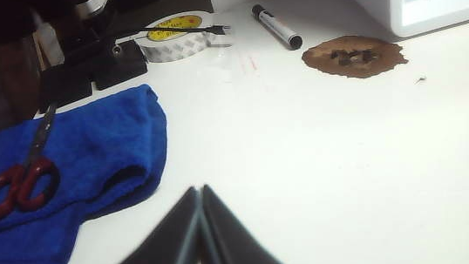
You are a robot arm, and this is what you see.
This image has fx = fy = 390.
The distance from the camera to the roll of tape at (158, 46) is 0.545 m.
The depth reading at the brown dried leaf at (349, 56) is 0.427 m.
